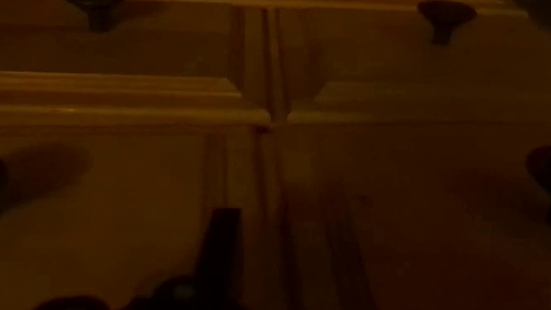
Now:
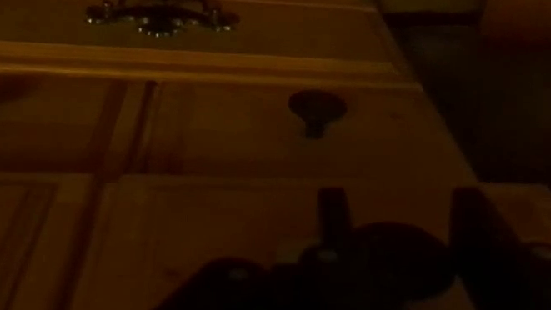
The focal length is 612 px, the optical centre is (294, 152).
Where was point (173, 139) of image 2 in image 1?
[307, 46]
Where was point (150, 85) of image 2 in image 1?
[265, 12]
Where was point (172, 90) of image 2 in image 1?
[292, 11]
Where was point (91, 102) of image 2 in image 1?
[218, 18]
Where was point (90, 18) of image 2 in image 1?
out of view
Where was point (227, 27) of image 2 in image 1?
out of view
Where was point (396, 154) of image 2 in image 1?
[525, 59]
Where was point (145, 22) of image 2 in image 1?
out of view
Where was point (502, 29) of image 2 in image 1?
out of view
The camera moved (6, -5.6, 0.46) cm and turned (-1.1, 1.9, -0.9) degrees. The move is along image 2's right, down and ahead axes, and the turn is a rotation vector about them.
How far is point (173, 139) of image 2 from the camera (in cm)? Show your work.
In image 1: (307, 46)
Lens distortion: small
Without the rotation = (307, 46) rotated by (1.1, -1.9, 0.9) degrees = (288, 34)
Disparity in x = 288 - 173 = 115 px
Pixels from centre = 288 - 294 = -6 px
Depth = (focal length * move right - pixels from centre * move ahead) / disparity = (612 * 6 - (-6) * 0.46) / 115 = (3672 - (-2.76)) / 115 = 3674.76 / 115 = 32.0 cm
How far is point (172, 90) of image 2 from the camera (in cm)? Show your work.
In image 1: (292, 11)
Lens distortion: small
Without the rotation = (292, 11) rotated by (1.1, -1.9, 0.9) degrees = (274, -2)
Disparity in x = 274 - 172 = 102 px
Pixels from centre = 274 - 294 = -20 px
Depth = (focal length * move right - pixels from centre * move ahead) / disparity = (612 * 6 - (-20) * 0.46) / 102 = (3672 - (-9.2)) / 102 = 3681.2 / 102 = 36.1 cm
